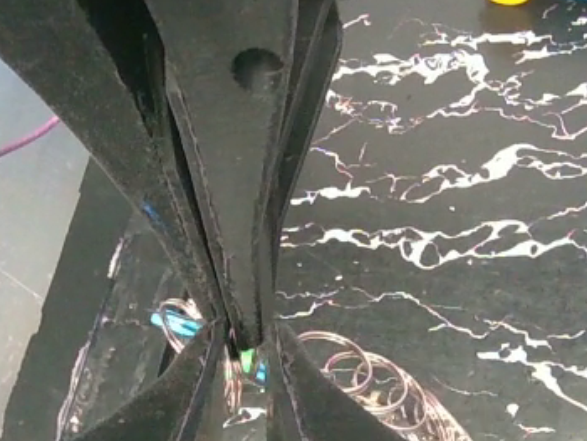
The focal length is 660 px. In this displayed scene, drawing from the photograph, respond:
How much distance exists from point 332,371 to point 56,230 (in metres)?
0.27

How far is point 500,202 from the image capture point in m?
0.43

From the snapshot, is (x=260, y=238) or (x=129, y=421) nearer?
(x=129, y=421)

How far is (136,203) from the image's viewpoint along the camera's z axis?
12.2 cm

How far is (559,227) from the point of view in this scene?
409 millimetres

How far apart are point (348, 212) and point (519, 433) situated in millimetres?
178

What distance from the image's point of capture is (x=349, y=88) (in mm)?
505

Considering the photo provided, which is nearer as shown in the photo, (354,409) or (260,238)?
(354,409)

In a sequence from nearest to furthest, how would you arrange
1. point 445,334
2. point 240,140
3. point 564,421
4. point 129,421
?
point 129,421 → point 240,140 → point 564,421 → point 445,334

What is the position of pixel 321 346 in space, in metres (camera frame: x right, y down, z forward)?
(0.017, 0.081, 0.422)

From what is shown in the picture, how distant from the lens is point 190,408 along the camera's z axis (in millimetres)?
94

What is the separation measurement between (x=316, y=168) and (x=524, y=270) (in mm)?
161

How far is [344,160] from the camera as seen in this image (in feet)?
1.57

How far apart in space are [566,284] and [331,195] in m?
0.16

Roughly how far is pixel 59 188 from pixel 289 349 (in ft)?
1.58

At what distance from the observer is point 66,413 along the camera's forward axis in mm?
459

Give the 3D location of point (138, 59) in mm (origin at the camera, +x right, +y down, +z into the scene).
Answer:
(-23, -24, 98)

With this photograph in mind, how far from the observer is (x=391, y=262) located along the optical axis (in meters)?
0.43

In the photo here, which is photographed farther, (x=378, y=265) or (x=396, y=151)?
(x=396, y=151)

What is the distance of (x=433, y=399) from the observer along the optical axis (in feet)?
1.27

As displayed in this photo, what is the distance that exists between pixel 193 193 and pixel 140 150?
0.01 m

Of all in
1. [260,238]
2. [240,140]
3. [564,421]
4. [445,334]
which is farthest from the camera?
[445,334]

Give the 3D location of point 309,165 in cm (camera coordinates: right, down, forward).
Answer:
(1.1, -4.0, 48.6)
